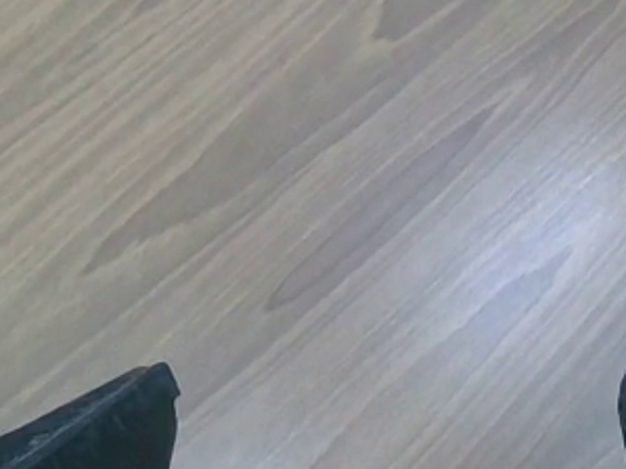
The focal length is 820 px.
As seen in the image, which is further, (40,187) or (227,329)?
(40,187)

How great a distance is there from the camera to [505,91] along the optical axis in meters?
0.428

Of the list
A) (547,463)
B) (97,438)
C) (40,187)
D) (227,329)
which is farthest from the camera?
(40,187)

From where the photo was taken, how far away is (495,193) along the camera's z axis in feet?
1.342

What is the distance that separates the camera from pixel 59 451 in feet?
0.358

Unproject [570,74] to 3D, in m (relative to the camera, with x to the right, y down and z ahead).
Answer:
(0.138, -0.086, 0.430)

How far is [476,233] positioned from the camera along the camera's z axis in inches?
15.85

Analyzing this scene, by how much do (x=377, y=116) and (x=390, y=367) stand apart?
0.130 metres

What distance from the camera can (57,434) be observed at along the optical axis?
112 millimetres

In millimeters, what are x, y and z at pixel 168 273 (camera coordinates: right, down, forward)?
(-67, 19, 403)

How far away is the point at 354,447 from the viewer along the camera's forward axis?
37.1 centimetres

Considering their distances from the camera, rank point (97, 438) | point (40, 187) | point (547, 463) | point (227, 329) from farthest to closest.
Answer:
1. point (40, 187)
2. point (227, 329)
3. point (547, 463)
4. point (97, 438)

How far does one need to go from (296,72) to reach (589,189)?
0.534 feet

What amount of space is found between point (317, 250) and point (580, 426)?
152 millimetres

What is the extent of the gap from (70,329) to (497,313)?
201 millimetres

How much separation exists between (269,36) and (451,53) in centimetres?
9.6

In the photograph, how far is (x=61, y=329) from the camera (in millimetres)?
396

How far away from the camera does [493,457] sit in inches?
14.43

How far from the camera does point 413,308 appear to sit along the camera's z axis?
391mm

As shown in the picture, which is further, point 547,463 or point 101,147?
point 101,147

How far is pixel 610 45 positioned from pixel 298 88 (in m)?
0.170

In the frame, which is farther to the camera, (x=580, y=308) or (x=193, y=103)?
(x=193, y=103)

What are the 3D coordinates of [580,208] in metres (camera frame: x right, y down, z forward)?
(0.136, -0.014, 0.405)
